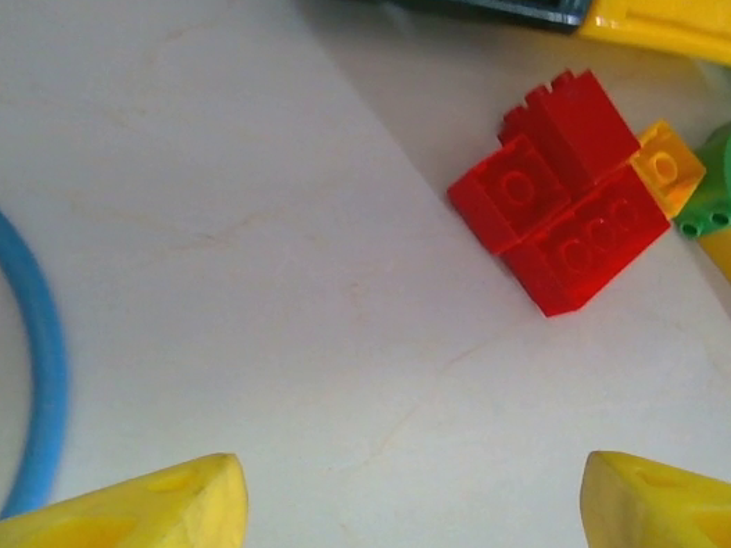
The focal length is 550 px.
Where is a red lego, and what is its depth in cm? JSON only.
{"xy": [509, 194], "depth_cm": 19.9}
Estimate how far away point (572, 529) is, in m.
0.203
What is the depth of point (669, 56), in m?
0.280
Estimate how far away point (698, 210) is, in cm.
24.1
